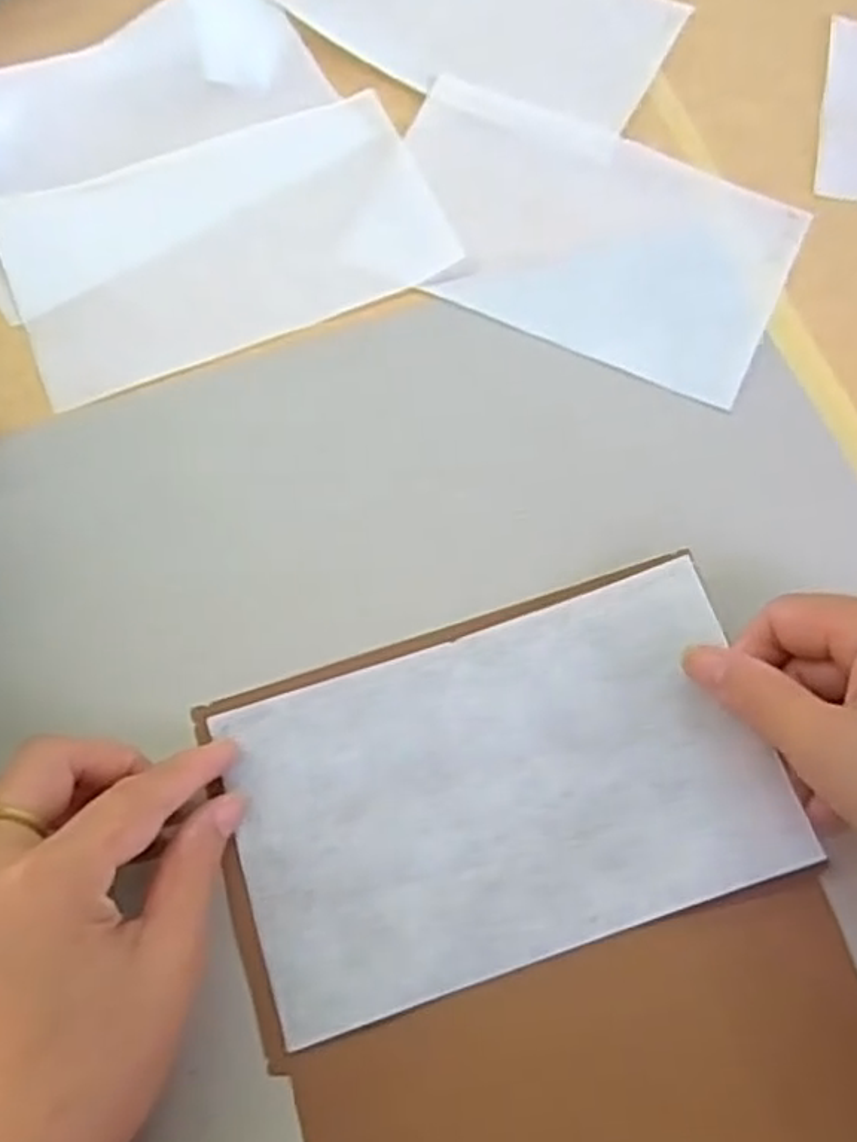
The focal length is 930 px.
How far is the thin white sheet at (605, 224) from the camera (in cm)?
39.6
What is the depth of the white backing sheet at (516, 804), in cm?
31.3
